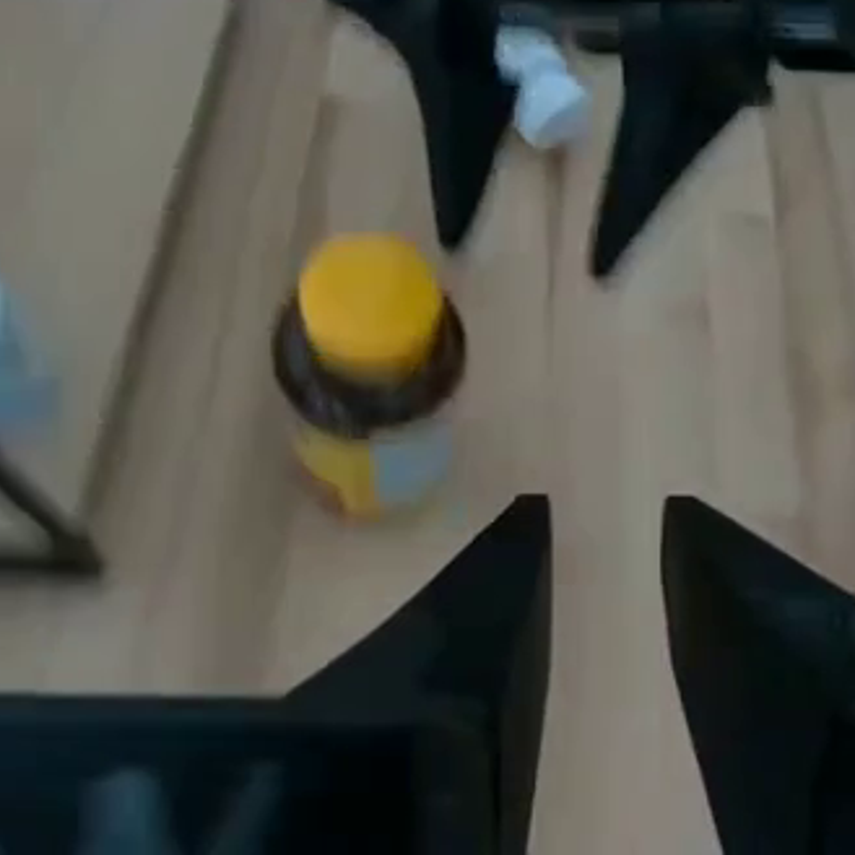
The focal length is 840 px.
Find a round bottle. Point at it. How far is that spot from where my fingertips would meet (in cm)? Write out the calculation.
Where the fingertips would meet: pixel (618, 542), depth ≈ 11.0 cm
Round bottle: pixel (370, 336), depth ≈ 27.4 cm
Ahead = object depth − fingertip depth = 27.4 − 11.0 = 16.4 cm
Right of the fingertips ≈ -6.5 cm
Down from the fingertips ≈ -3.8 cm
Total distance = √(ahead² + right² + down²) = √(16.4² + (-6.5)² + (-3.8)²) = 18.0 cm
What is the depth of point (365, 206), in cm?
46.4
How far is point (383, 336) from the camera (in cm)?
27.5
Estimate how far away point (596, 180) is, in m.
0.50
